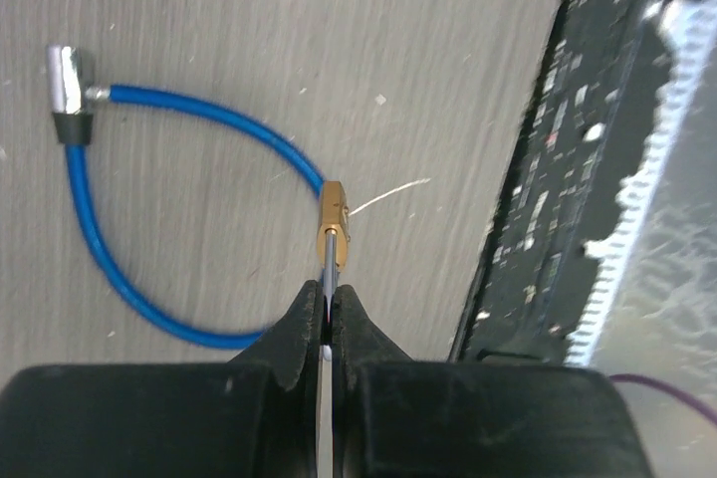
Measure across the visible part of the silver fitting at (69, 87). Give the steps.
True span ≈ 4.0 cm
Edge pixels: (69, 46), (69, 114)
Span in pixels = 114 - 46 = 68 px
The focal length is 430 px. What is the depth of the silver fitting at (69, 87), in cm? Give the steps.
Distance from the camera = focal length · true span / span in pixels = 430 · 4.0 / 68 = 25.3 cm
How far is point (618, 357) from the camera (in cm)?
41.2
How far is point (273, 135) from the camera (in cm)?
30.7
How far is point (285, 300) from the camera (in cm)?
35.2
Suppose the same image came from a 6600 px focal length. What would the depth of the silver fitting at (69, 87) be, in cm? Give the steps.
Distance from the camera = focal length · true span / span in pixels = 6600 · 4.0 / 68 = 388.2 cm
